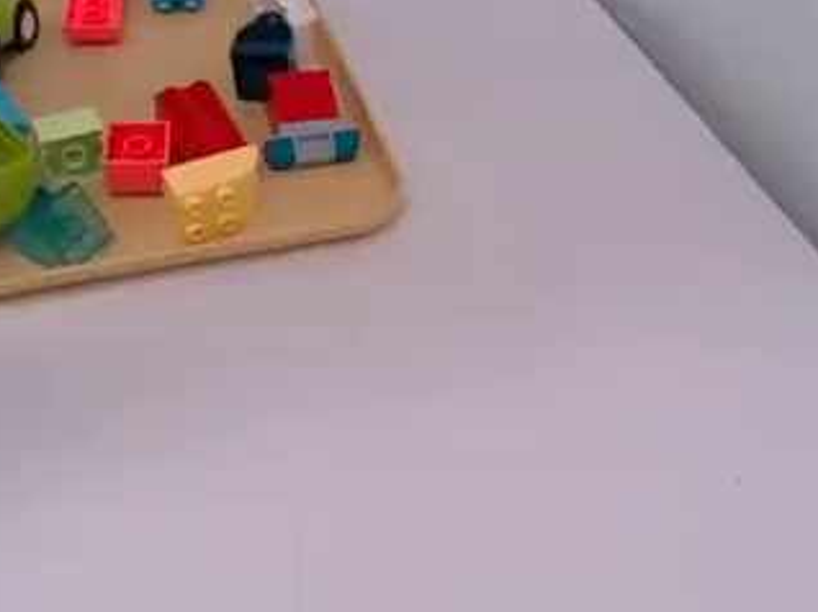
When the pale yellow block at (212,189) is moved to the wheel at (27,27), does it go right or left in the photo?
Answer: left
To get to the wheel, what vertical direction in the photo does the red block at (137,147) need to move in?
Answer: up
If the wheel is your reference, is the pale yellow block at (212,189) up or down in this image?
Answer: down
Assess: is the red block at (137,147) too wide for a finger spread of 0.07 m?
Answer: no
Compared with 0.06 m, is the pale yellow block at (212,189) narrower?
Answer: yes
